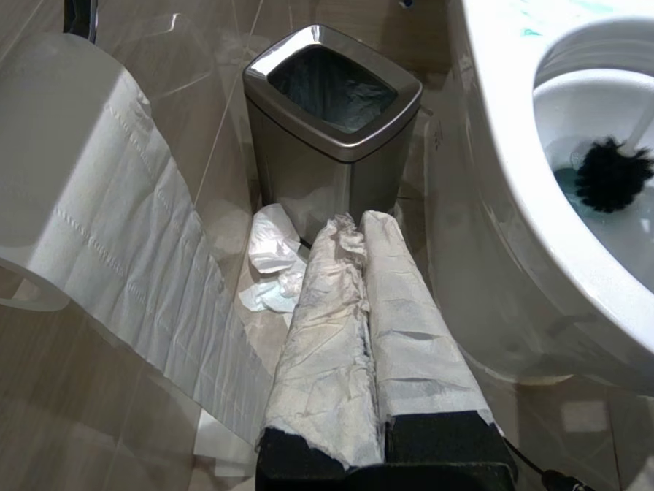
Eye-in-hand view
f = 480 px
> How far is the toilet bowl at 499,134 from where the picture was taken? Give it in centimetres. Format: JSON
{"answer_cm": 46}
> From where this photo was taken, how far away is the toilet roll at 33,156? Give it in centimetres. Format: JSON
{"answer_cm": 16}
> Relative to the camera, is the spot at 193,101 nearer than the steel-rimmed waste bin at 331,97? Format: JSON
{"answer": true}
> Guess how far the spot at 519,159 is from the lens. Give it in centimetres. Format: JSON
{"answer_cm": 44}
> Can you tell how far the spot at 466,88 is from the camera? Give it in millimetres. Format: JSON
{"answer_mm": 522}
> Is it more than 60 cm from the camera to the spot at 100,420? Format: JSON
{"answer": false}
